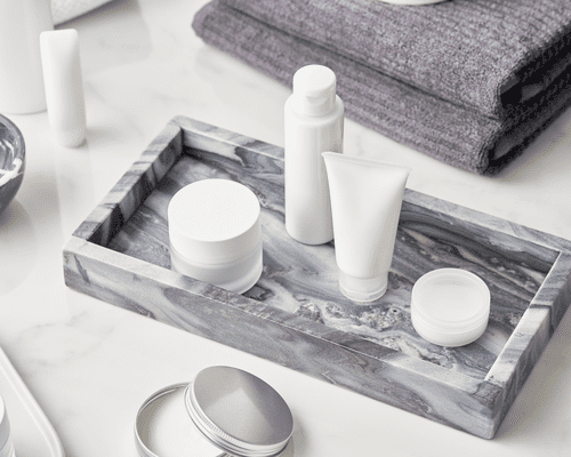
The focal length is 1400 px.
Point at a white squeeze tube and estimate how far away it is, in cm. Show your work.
Pixel: (364, 221)
Edges: (362, 158), (364, 301)
Size in pixels = √((364 − 362)² + (301 − 158)²) = 143 px
Physical size ≈ 8.8 cm
Depth = focal length × physical size / size in pixels = 1400 × 8.8 / 143 = 86.2 cm
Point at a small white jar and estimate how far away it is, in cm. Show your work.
Pixel: (216, 233)
Edges: (196, 181), (238, 293)
Size in pixels = √((238 − 196)² + (293 − 181)²) = 120 px
Physical size ≈ 7.6 cm
Depth = focal length × physical size / size in pixels = 1400 × 7.6 / 120 = 88.7 cm
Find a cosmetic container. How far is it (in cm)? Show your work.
Pixel: (307, 150)
Edges: (307, 243), (314, 65)
Size in pixels = √((314 − 307)² + (243 − 65)²) = 178 px
Physical size ≈ 11.5 cm
Depth = focal length × physical size / size in pixels = 1400 × 11.5 / 178 = 90.4 cm
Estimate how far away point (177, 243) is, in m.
0.893
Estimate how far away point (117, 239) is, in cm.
95.1
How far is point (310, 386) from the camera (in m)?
0.873
